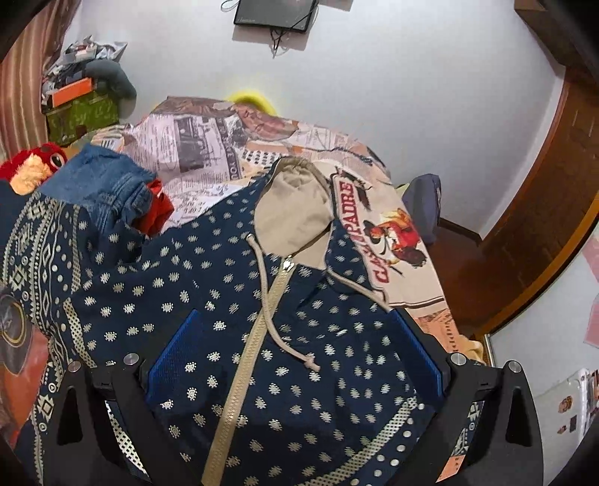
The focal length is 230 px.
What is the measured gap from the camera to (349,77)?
3.250 feet

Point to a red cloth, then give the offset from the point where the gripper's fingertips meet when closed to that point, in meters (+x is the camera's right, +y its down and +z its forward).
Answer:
(155, 210), offset (-0.216, -0.094, 0.183)

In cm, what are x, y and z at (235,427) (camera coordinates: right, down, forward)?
(-4.8, 15.1, 14.6)

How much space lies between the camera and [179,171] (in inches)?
17.26

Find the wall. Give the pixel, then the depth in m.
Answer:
[393, 82], 0.962 m

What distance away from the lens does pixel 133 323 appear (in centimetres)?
17.1

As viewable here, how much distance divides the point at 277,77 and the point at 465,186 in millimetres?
1508

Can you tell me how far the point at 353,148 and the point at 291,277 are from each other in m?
0.523

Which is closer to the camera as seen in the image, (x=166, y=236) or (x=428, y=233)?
(x=166, y=236)

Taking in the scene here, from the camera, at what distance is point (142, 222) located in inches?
11.04

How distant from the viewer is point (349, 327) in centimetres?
24.3

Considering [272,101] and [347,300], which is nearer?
[347,300]

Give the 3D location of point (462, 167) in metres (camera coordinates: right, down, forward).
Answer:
(1.210, -0.571, 1.243)

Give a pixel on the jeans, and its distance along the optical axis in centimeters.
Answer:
(101, 180), 23.5 centimeters

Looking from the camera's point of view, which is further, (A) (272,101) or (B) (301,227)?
(A) (272,101)

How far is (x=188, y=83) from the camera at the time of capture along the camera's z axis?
1.045 meters

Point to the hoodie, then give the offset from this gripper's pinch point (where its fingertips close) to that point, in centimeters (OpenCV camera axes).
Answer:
(231, 318), offset (-6.3, 3.5, 9.0)

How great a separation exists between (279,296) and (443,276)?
4.436 feet

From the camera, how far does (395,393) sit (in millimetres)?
208

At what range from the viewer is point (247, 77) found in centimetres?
103.6

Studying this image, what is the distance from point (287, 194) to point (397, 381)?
30.0cm

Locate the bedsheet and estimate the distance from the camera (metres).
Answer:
[203,146], 0.467 metres
